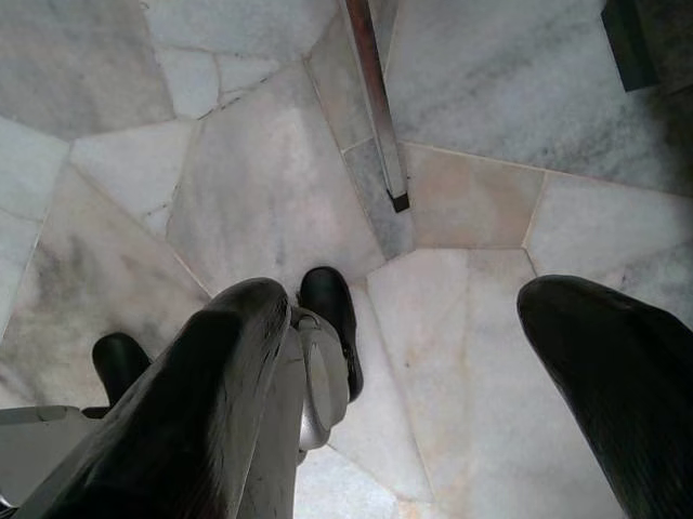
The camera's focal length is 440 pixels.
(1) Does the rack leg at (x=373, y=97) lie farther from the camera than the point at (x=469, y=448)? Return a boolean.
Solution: False
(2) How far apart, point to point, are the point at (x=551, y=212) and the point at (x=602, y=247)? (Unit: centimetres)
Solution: 8.7
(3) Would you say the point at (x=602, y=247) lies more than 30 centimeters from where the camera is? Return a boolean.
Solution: True
